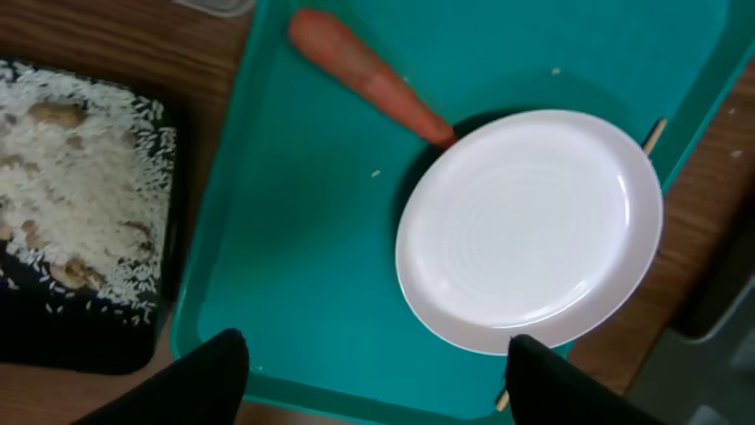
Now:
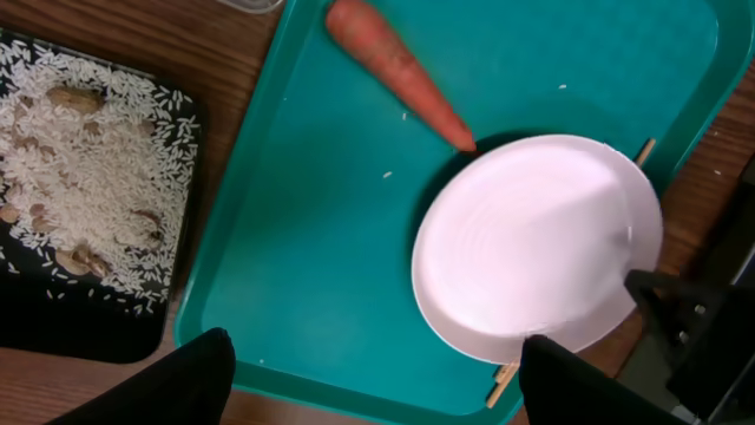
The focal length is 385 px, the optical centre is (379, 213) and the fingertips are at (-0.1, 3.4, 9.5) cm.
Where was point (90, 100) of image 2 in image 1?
[71, 115]
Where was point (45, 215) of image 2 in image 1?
[37, 231]
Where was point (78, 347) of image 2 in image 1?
[75, 360]
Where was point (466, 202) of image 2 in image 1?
[446, 190]
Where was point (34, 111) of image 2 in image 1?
[18, 129]
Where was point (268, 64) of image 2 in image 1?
[240, 78]
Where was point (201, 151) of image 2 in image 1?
[185, 159]
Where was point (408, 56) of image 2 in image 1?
[375, 61]
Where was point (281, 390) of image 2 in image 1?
[282, 397]
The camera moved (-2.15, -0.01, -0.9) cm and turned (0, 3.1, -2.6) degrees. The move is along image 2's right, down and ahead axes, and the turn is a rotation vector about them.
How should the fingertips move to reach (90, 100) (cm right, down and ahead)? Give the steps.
In image 1: (71, 115)
Lens distortion: small
With the camera's turn undone = (71, 115) rotated by (0, -3.1, 2.6) degrees = (40, 95)
Disparity in x = 40 - 90 = -50 px
Pixels from centre = 40 - 379 = -339 px
Depth = (focal length * move right - pixels from centre * move ahead) / disparity = (385 * (-2.15) - (-339) * (-0.9)) / (-50) = (-827.75 - 305.1) / (-50) = -1132.85 / (-50) = 22.7 cm
Right of the camera: about -17.3 cm
Down from the camera: about -6.7 cm
From the fingertips = (right, down, depth) - fingertips = (-17.3, -6.7, 22.7) - (-0.1, 3.4, 9.5) = (-17.2, -10.1, 13.2) cm
Is that point where the fingertips would close? no
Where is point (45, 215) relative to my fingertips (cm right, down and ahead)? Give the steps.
In image 1: (37, 231)
Lens distortion: small
With the camera's turn undone = (37, 231) rotated by (0, -3.1, 2.6) degrees = (-3, 215)
Disparity in x = -3 - 45 = -48 px
Pixels from centre = -3 - 379 = -382 px
Depth = (focal length * move right - pixels from centre * move ahead) / disparity = (385 * (-2.15) - (-382) * (-0.9)) / (-48) = (-827.75 - 343.8) / (-48) = -1171.55 / (-48) = 24.4 cm
Right of the camera: about -21.5 cm
Down from the camera: about 0.1 cm
From the fingertips = (right, down, depth) - fingertips = (-21.5, 0.1, 24.4) - (-0.1, 3.4, 9.5) = (-21.4, -3.3, 14.9) cm
Is that point where the fingertips would close? no
